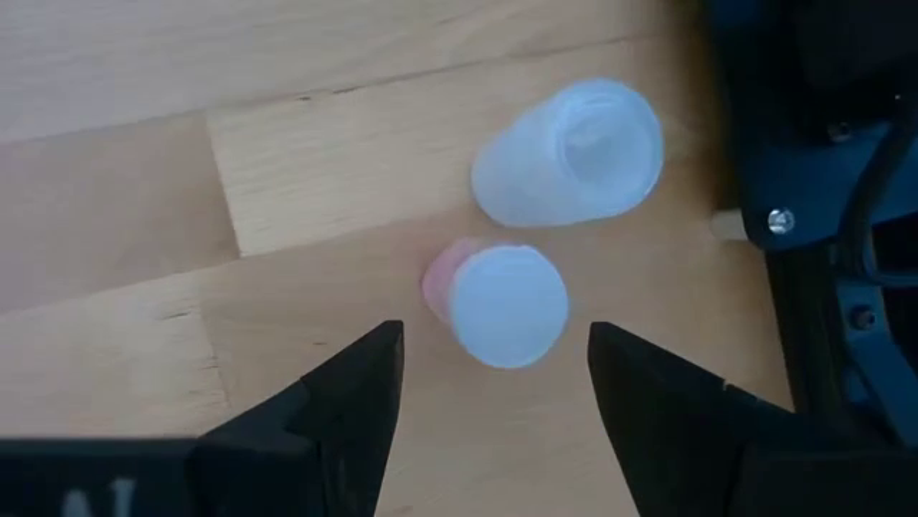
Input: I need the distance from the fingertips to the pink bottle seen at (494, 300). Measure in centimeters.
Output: 1.4
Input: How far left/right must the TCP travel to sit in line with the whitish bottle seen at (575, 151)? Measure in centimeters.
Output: right 1.5
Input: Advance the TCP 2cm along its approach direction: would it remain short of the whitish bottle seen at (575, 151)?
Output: nope
